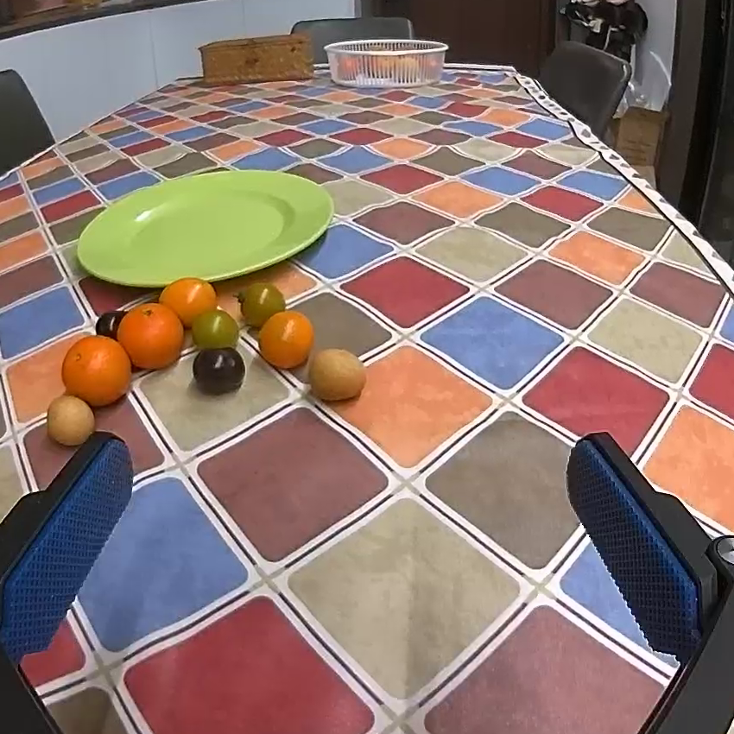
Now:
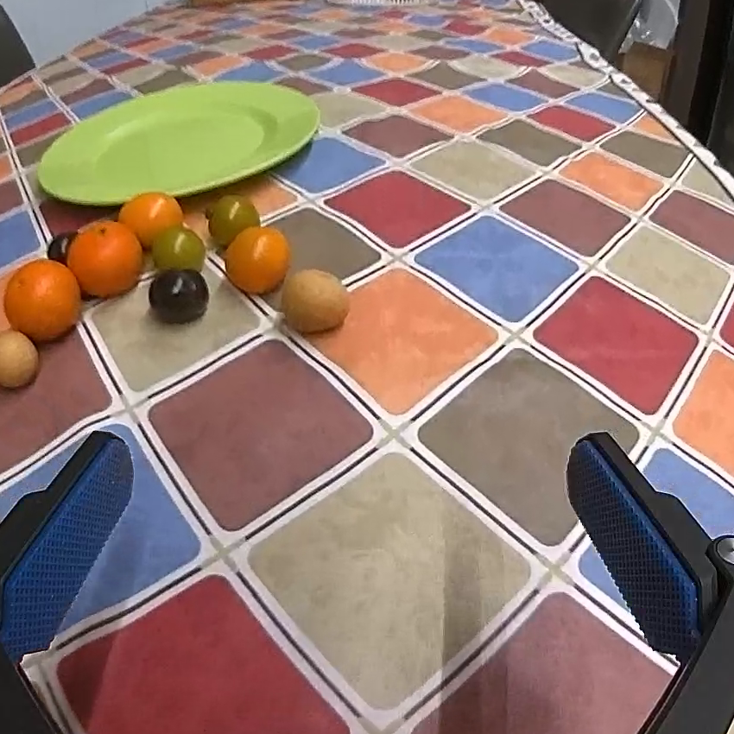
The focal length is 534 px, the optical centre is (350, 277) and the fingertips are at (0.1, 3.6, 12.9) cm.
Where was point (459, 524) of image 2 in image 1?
[460, 553]
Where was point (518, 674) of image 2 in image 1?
[510, 671]
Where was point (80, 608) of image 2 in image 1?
[143, 625]
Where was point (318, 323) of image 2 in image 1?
[339, 394]
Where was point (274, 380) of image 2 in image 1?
[303, 441]
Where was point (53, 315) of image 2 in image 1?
[107, 385]
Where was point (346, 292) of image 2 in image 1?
[363, 367]
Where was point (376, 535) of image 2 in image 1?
[391, 563]
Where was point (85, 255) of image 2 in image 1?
[134, 333]
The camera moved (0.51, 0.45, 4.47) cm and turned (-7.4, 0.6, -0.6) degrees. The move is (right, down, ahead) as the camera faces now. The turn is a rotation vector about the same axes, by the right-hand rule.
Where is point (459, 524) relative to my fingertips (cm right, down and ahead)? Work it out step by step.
In image 1: (460, 553)
Lens distortion: too large to triangulate
Depth by eye ≈ 16.2 cm
Right of the camera ≈ 3.6 cm
Down from the camera ≈ 8.3 cm
From the fingertips = (right, down, depth) − fingertips = (3.6, 8.3, 16.2) − (0.1, 3.6, 12.9) = (3.5, 4.7, 3.3) cm
If I closed now, would that point be between the fingertips? no
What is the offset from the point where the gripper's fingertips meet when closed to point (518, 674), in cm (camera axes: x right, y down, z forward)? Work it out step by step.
In image 1: (510, 671)
Lens distortion: too large to triangulate
Depth by eye ≈ 11.8 cm
Right of the camera ≈ 4.9 cm
Down from the camera ≈ 11.6 cm
From the fingertips = (right, down, depth) − fingertips = (4.9, 11.6, 11.8) − (0.1, 3.6, 12.9) = (4.8, 8.0, -1.1) cm
If I closed now, would that point be between the fingertips? no
